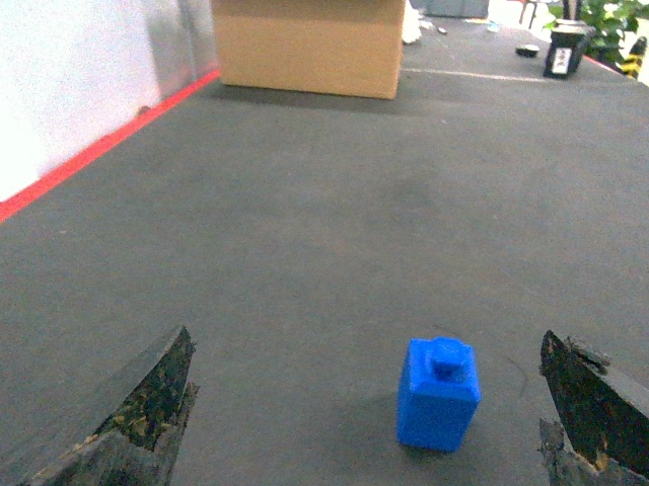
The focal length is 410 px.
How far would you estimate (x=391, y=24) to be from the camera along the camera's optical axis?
92.8cm

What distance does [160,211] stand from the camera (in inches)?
22.26

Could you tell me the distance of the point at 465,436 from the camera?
1.023ft

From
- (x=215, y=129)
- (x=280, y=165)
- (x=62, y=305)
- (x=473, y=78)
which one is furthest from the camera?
(x=473, y=78)

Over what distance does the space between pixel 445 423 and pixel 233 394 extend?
0.554 ft

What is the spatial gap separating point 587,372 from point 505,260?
44.1 centimetres

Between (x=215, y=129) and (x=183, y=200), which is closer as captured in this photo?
(x=183, y=200)

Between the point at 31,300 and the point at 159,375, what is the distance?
1.417 feet

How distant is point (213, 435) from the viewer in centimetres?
30.9

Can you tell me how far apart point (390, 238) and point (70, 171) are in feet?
1.766

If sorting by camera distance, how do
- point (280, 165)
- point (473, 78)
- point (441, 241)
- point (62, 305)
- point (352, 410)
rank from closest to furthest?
point (352, 410) → point (62, 305) → point (441, 241) → point (280, 165) → point (473, 78)

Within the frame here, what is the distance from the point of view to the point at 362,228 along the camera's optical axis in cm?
54.4

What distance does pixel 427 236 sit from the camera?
1.757 ft

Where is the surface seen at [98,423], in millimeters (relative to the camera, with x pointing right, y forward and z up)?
(-38, 67, -28)

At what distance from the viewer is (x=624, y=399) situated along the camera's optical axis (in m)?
0.074

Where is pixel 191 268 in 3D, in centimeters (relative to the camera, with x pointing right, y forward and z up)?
(-16.1, 46.4, -1.8)

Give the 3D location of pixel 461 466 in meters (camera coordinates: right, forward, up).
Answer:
(0.093, 0.294, -0.154)

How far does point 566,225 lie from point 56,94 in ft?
2.681

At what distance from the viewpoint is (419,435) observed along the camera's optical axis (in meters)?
0.293

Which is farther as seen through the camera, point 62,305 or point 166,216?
point 166,216

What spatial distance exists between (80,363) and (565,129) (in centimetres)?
100.7

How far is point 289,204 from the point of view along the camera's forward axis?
0.593 metres

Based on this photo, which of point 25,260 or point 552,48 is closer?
point 25,260
